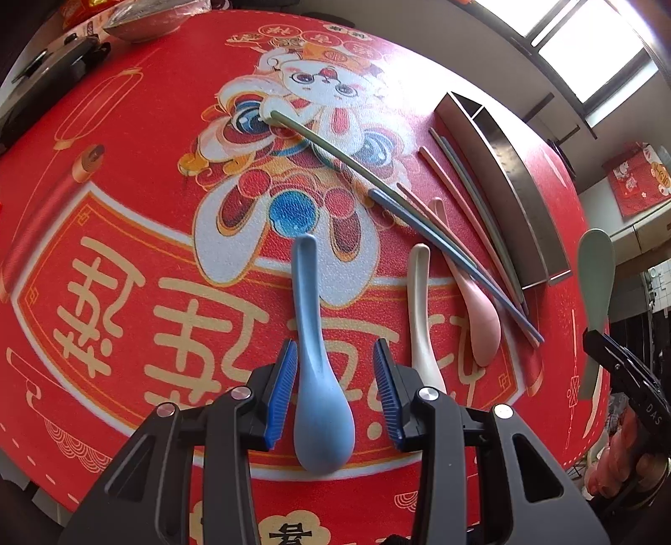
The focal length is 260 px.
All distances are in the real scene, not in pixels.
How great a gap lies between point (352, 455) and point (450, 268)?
0.525 feet

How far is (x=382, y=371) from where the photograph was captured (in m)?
0.096

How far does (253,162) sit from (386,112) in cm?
17.4

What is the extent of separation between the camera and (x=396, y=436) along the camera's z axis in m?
0.065

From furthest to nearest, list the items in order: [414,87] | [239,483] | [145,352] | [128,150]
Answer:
[414,87] > [128,150] > [145,352] > [239,483]

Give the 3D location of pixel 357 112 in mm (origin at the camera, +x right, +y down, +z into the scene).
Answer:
(25, -175, 232)

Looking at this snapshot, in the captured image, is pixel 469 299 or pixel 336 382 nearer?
pixel 336 382

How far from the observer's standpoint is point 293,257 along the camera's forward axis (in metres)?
0.154

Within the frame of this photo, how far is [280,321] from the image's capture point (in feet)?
0.494

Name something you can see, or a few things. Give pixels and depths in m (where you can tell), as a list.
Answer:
- white spoon [421, 319]: 0.171 m
- blue chopstick [452, 256]: 0.192 m
- round table [126, 138]
- pink spoon [477, 310]: 0.178 m
- blue spoon [316, 369]: 0.137 m

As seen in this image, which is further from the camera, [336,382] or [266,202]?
[266,202]

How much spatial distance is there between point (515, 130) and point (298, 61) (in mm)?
481

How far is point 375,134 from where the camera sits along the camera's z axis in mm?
227

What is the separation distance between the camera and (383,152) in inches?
8.71

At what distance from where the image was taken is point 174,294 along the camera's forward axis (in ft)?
0.444

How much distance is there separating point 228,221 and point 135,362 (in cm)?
10.9

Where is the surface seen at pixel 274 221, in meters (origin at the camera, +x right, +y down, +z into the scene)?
(-0.039, -0.039, 0.168)

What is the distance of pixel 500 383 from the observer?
185 mm
